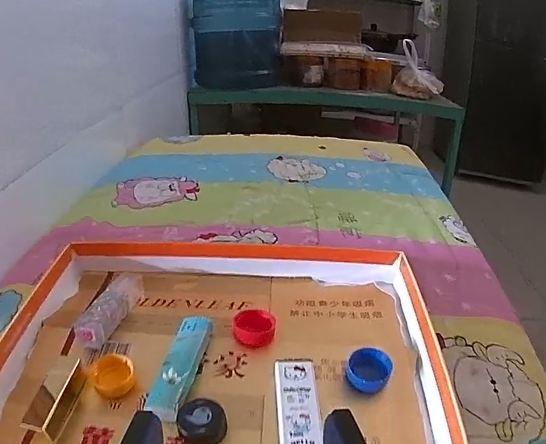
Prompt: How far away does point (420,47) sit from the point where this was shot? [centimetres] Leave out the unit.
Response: 213.3

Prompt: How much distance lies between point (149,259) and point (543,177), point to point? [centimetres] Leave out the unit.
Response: 255.1

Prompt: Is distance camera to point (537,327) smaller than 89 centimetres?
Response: no

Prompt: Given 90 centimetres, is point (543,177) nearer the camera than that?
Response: no

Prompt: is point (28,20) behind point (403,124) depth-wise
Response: no

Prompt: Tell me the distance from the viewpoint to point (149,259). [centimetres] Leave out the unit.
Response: 37.3

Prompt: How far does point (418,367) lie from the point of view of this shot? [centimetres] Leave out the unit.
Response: 28.0

